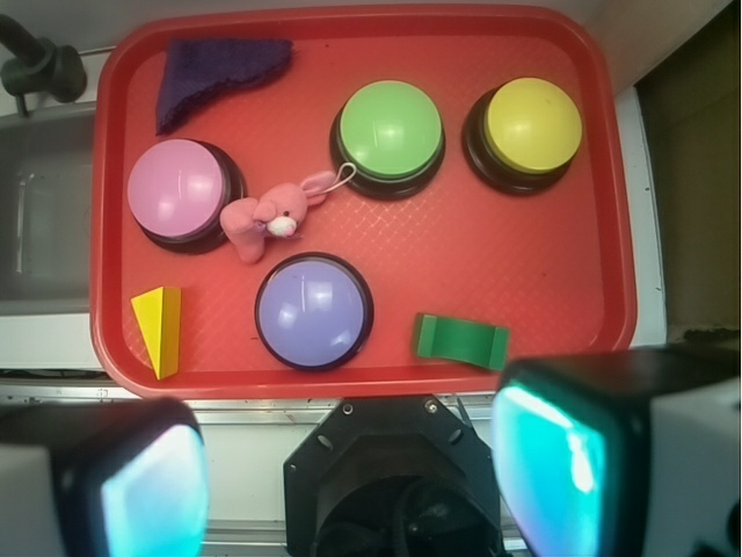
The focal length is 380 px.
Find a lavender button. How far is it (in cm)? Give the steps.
Position in the image: (313, 309)
Opposite edges: (255, 311), (372, 311)
Size in the image = 372 − 255 = 117 px
Actual size ≈ 8.0 cm
Distance = focal length × actual size / size in the image = 380 × 8.0 / 117 = 26.0 cm
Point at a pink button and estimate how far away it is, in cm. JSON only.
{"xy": [177, 190], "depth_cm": 26.5}
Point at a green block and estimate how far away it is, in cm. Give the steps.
Position in the image: (462, 341)
Opposite edges: (413, 333), (507, 350)
Size in the image = √((507 − 413)² + (350 − 333)²) = 96 px
Actual size ≈ 6.6 cm
Distance = focal length × actual size / size in the image = 380 × 6.6 / 96 = 26.1 cm
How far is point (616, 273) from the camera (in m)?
0.28
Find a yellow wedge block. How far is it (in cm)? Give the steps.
Position in the image: (159, 327)
Opposite edges: (153, 290), (178, 364)
Size in the image = √((178 − 153)² + (364 − 290)²) = 78 px
Actual size ≈ 5.8 cm
Distance = focal length × actual size / size in the image = 380 × 5.8 / 78 = 28.3 cm
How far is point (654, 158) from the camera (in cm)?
30.3
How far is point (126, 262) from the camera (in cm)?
29.0
